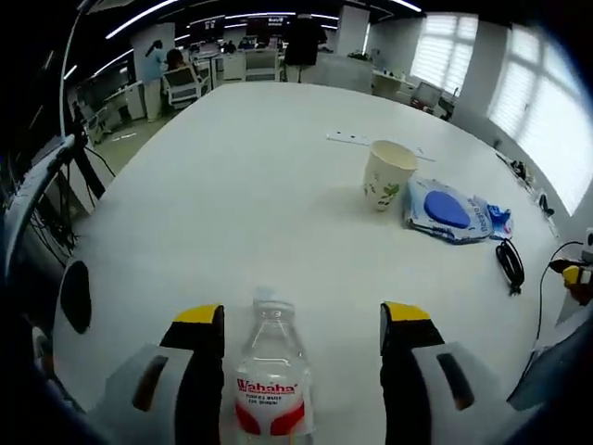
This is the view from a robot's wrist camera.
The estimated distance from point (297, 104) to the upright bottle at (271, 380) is 0.629 metres.
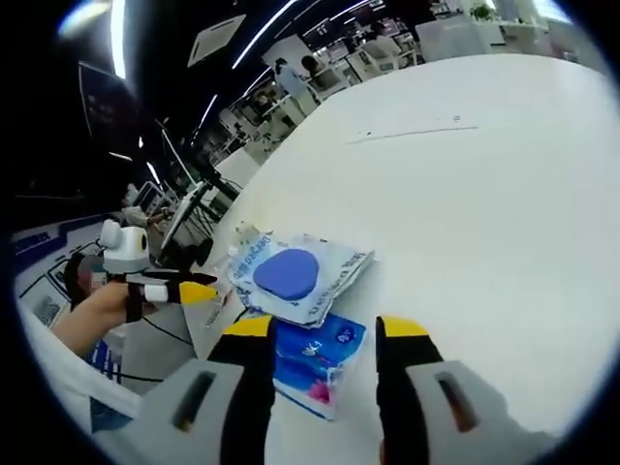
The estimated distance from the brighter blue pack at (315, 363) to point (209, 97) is 5.742 metres.
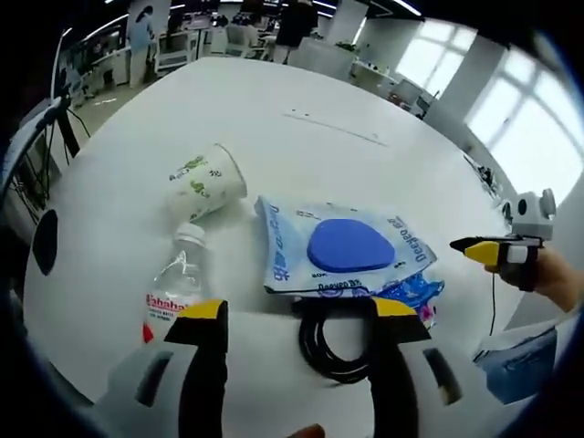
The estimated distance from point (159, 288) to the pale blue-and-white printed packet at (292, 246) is 0.127 metres.
